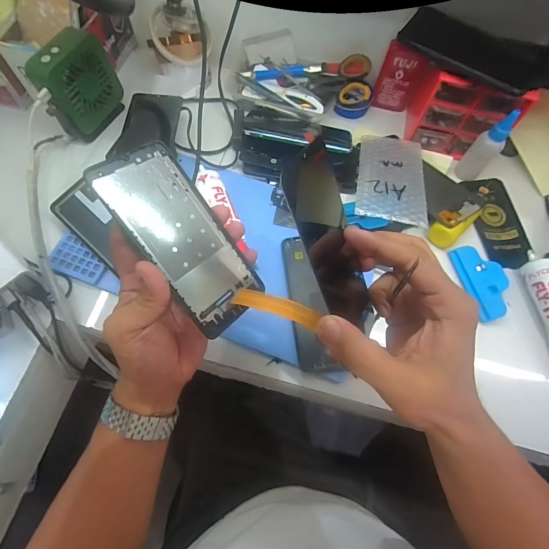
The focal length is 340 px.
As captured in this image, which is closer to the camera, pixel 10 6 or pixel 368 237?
pixel 368 237

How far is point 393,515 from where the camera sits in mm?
466

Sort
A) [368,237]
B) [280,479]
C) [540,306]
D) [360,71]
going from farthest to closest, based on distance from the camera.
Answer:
[360,71] → [280,479] → [540,306] → [368,237]

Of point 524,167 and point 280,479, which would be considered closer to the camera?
point 280,479

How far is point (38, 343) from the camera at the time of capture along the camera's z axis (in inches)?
15.17

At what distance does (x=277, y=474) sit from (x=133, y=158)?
0.434 m

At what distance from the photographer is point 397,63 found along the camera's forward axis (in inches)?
19.83

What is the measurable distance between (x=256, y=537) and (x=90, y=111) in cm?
55.2

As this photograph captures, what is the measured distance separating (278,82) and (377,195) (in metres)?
0.259

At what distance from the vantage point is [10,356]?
37.8 centimetres

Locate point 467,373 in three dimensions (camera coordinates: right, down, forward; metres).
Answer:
(0.129, 0.066, 0.229)

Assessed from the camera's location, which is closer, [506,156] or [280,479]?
[280,479]

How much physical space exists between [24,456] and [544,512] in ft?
1.691

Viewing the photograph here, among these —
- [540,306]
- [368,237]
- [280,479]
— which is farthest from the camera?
[280,479]

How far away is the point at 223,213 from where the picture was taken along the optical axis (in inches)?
12.02

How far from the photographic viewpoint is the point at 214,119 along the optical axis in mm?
549

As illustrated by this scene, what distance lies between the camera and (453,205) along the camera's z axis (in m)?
0.459

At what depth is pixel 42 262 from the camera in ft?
1.276

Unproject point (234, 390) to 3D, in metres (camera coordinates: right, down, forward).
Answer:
(-0.063, 0.185, 0.545)

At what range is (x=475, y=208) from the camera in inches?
17.83

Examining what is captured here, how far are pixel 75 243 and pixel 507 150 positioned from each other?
2.159 feet

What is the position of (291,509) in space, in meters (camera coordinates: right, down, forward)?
(0.018, 0.253, 0.368)

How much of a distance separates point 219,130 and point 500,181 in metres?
0.443
